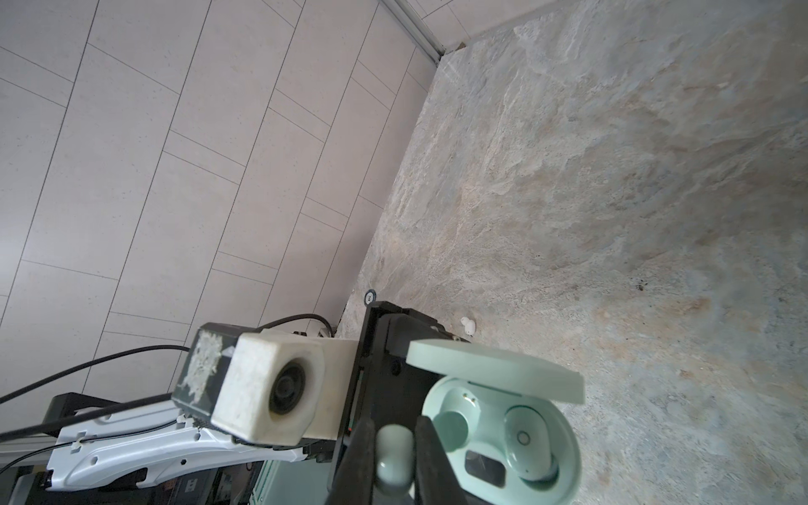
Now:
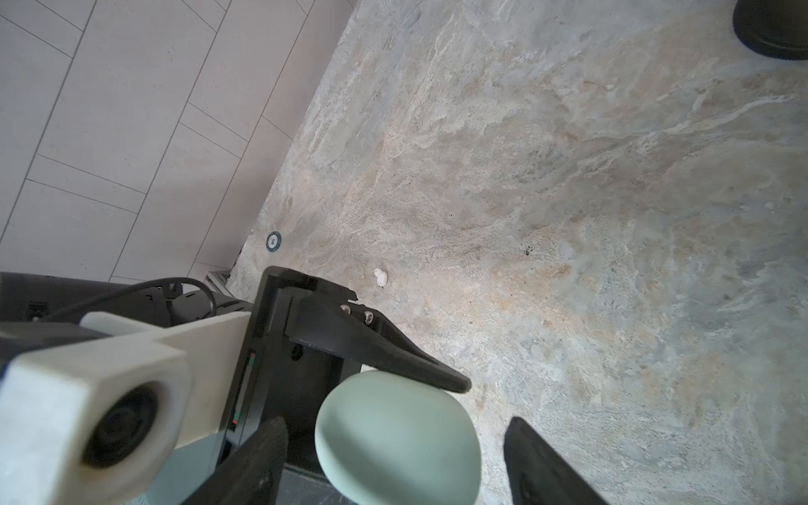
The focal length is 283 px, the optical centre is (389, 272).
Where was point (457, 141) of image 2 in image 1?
[536, 181]
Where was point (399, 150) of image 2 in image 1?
[477, 200]
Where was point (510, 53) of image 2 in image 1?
[583, 86]
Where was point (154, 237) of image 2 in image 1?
[282, 302]
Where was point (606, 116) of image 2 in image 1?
[725, 117]
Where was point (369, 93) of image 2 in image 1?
[445, 157]
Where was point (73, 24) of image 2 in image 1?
[242, 163]
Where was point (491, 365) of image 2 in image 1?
[612, 427]
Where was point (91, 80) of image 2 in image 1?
[250, 195]
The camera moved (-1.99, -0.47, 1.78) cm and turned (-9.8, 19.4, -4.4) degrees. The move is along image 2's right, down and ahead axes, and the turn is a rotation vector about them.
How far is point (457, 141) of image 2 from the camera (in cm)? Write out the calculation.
Match in image 1: (536, 181)
Lens distortion: small
Corrected for the turn = (536, 181) rotated by (9.8, -19.4, 4.4) degrees = (442, 145)
Parallax in x = 442 - 457 = -15 px
Pixels from centre = 442 - 389 = 53 px
Depth = (focal length × move right - pixels from centre × move ahead) / parallax = (283 × (-1.99) - 53 × 1.78) / (-15) = (-563.17 - 94.34) / (-15) = -657.51 / (-15) = 43.8 cm
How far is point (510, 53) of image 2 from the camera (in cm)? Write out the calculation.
Match in image 1: (583, 86)
Lens distortion: small, but non-square pixels can throw off triangulation
Depth ≈ 41.4 cm
